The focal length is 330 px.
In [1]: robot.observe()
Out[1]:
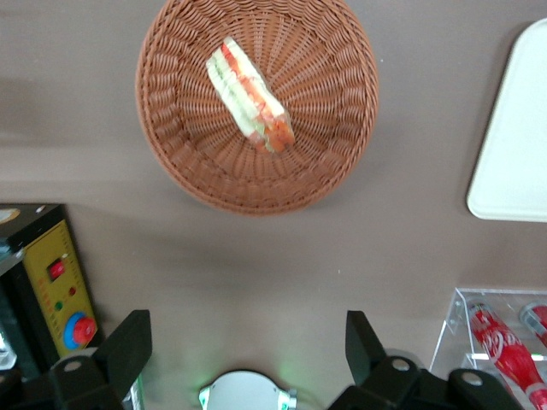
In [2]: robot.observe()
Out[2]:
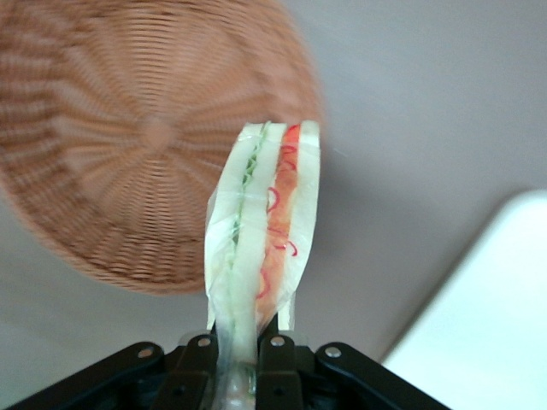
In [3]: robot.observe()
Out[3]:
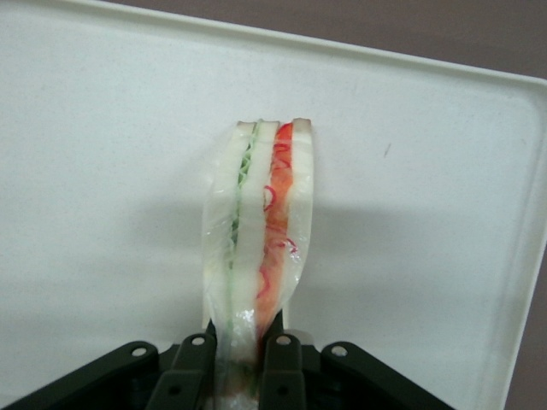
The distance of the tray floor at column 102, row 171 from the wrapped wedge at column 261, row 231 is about 11.4 centimeters.
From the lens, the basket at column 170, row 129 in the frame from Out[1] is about 44.1 centimeters away.
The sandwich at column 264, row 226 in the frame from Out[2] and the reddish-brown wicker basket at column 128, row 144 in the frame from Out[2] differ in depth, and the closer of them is the sandwich.
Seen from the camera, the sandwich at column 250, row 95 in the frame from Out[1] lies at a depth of 35.0 centimeters.
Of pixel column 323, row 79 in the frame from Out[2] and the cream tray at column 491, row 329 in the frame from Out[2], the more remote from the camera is the cream tray at column 491, row 329 in the frame from Out[2].
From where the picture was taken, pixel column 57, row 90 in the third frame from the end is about 45.2 centimeters away.
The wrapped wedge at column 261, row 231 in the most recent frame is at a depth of 14.4 centimeters.
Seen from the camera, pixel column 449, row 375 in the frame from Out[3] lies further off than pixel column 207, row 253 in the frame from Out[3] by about 9.5 centimeters.
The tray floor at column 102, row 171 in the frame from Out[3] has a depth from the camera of 19.6 centimeters.
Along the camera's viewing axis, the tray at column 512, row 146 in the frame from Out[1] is 45.9 centimeters out.
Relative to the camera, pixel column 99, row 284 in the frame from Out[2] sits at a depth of 38.6 centimeters.
